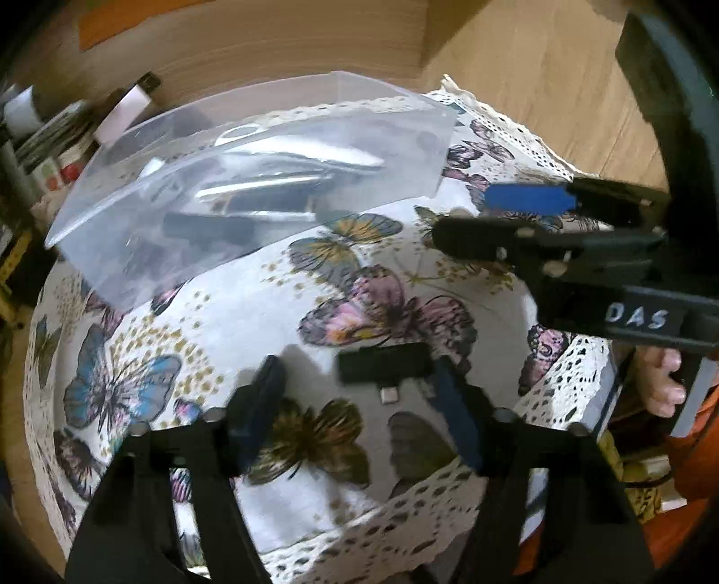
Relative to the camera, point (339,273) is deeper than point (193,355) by 36 millimeters.
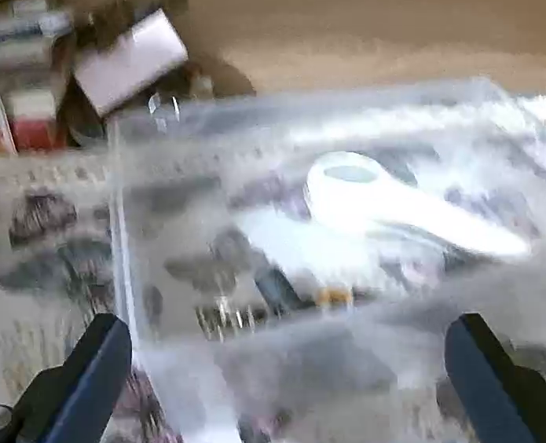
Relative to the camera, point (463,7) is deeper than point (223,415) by 214 millimeters.
